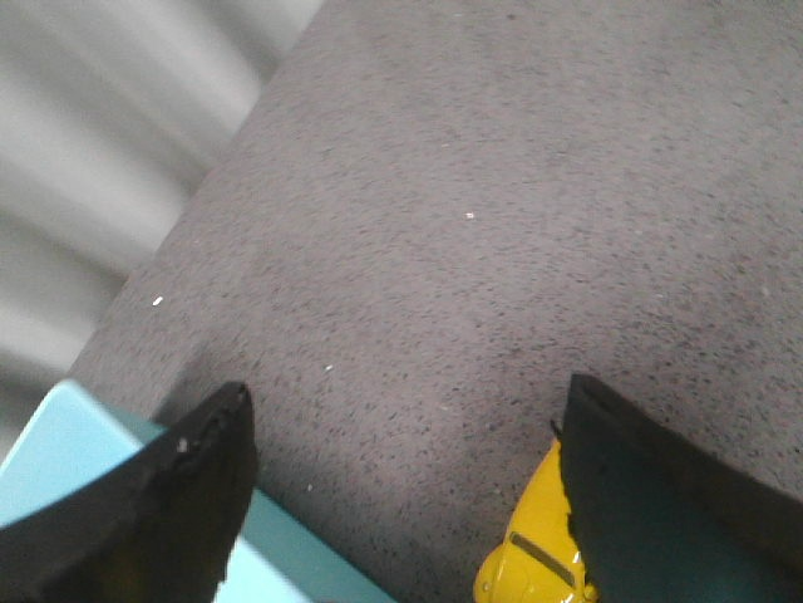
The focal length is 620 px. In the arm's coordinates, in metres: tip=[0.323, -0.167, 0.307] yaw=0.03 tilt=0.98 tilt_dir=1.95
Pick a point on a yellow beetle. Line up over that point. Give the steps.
Yellow beetle: pixel (536, 565)
Where the gripper would land: (588, 563)
Offset right in the image ≈ -0.014 m
Offset up in the image ≈ -0.004 m
Image right, in the arm's axes = (cos(yaw), sin(yaw)) = (cos(0.03), sin(0.03)) = (1.000, 0.030)
Image up, in the arm's axes = (-sin(yaw), cos(yaw)) = (-0.030, 1.000)
Move = offset right × image right + offset up × image up = -0.014 × (1.000, 0.030) + (-0.004) × (-0.030, 1.000) = (-0.014, -0.004) m
New position = tip + move = (0.323, -0.167) + (-0.014, -0.004) = (0.309, -0.171) m
Length of the move = √((-0.014)² + (-0.004)²) = 0.015 m
Lined up already (within 0.02 m)? 0.015 < 0.02, so yes
